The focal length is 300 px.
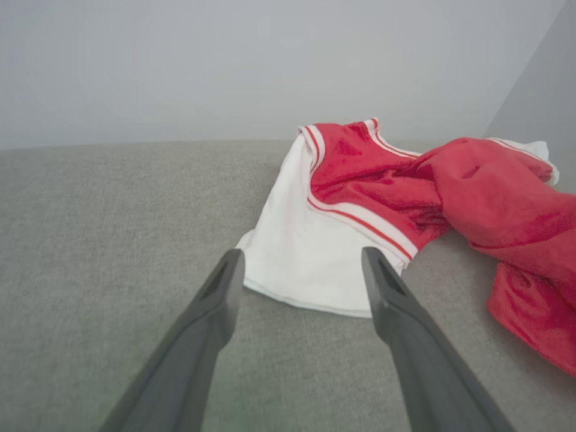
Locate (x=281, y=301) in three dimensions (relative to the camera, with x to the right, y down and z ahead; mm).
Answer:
(-4, 54, 189)

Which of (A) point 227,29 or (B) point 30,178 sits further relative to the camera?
(A) point 227,29

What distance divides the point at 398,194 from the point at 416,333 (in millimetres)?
170

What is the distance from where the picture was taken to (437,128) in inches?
24.37

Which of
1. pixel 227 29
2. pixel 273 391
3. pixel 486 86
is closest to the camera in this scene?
pixel 273 391

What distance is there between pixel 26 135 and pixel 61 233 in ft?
1.102

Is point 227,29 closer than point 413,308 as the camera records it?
No

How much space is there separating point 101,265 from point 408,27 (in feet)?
1.731

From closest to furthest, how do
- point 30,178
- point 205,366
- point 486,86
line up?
point 205,366 → point 30,178 → point 486,86

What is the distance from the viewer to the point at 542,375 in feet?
0.571

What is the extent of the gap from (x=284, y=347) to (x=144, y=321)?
0.081 meters

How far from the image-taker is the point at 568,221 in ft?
0.609

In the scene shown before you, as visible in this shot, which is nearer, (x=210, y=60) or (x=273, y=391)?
(x=273, y=391)

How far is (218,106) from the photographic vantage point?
470 millimetres

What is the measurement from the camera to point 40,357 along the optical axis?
0.513 feet

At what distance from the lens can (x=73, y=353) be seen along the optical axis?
15.9cm

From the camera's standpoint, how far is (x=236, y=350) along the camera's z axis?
167mm

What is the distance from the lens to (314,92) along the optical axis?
1.618 ft

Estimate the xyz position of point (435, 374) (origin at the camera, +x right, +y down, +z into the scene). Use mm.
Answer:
(32, 35, 63)

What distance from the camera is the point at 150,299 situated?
7.21 inches

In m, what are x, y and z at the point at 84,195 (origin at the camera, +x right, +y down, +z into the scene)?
(-0.161, -0.016, 0.240)

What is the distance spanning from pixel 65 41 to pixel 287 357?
45.0cm

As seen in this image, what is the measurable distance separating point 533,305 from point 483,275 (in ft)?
0.132
